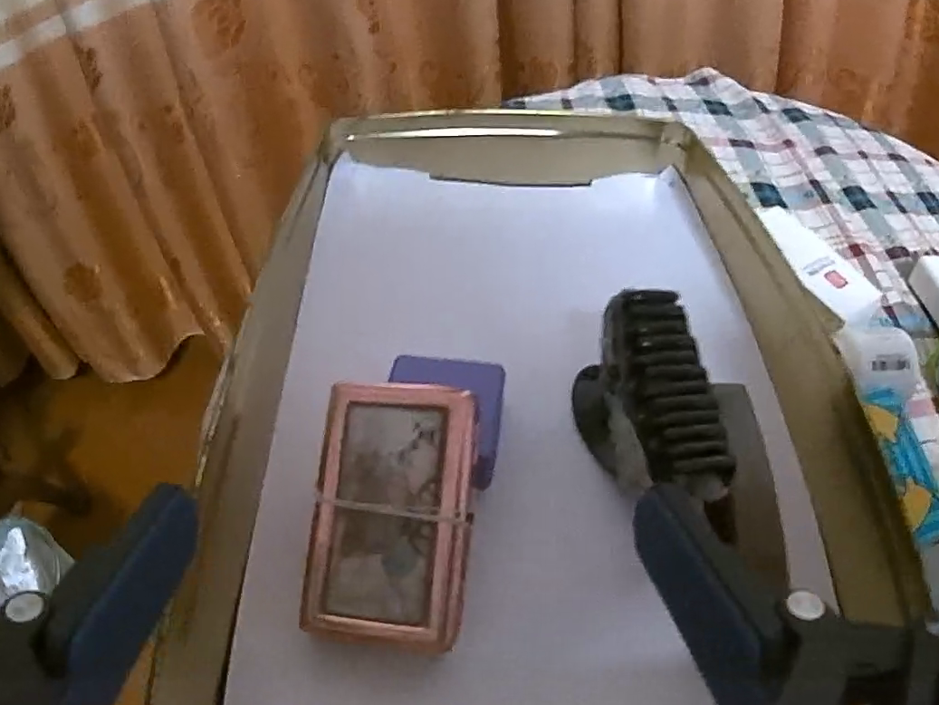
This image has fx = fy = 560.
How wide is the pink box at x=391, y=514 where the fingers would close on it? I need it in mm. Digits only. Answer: 42
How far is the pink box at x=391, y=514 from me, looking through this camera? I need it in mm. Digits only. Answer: 141
